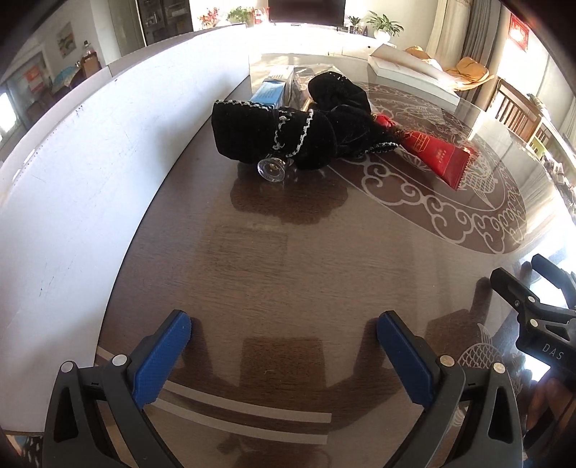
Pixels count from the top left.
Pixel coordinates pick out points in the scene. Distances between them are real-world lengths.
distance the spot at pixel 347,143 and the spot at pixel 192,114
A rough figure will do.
Straight line: 15 cm.

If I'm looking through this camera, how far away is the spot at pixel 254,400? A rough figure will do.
I'd say 9 cm.

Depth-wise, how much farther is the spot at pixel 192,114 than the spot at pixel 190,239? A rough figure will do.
The spot at pixel 192,114 is farther by 4 cm.

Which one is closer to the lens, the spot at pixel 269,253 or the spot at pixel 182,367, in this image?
It looks like the spot at pixel 182,367 is nearer.

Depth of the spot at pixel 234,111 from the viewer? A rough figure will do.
Looks like 12 cm.

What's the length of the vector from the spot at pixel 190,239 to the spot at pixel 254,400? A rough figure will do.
It's about 11 cm.

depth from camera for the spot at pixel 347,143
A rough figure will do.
Roughly 14 cm from the viewpoint.

